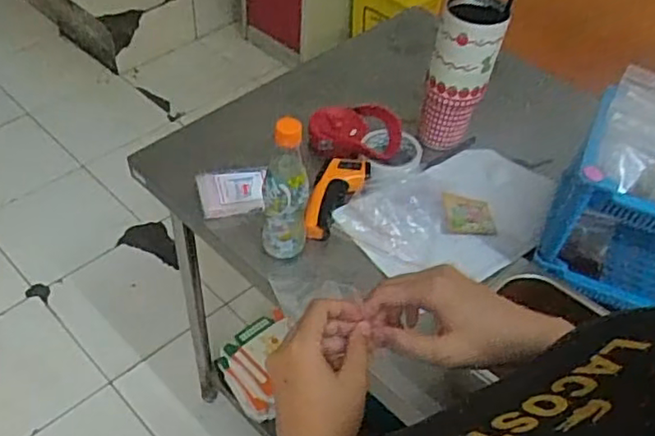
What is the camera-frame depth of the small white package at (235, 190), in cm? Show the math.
Opposite edges: (195, 182), (265, 174)
True span across the view ~ 10.3 cm
Span in the image = sqrt((265 - 195)**2 + (182 - 174)**2) = 70 px
Focal length ~ 620 px
Depth = focal length * true span / span in the image = 620 * 10.3 / 70 = 91.2 cm
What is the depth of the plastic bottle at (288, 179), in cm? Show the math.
Opposite edges: (287, 116), (285, 261)
True span across the view ~ 18.5 cm
Span in the image = sqrt((287 - 285)**2 + (261 - 116)**2) = 145 px
Depth = focal length * true span / span in the image = 620 * 18.5 / 145 = 79.1 cm
